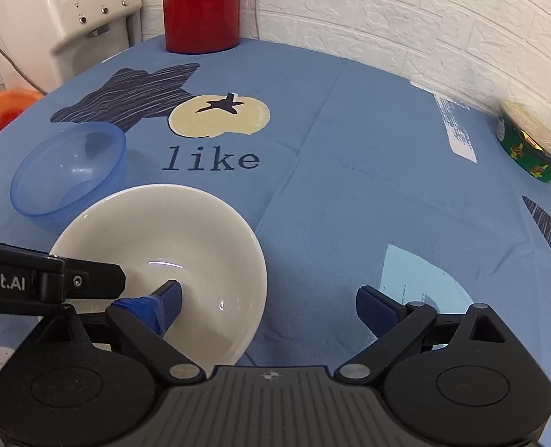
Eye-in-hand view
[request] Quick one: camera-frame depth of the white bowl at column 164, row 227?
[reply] Approximately 15.0 centimeters.
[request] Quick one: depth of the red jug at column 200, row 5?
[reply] Approximately 35.3 centimeters.
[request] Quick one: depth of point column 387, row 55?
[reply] Approximately 40.9 centimeters.
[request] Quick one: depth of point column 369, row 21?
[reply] Approximately 37.7 centimeters.
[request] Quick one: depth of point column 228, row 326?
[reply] Approximately 13.7 centimeters.
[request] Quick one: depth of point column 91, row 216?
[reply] Approximately 12.9 centimeters.
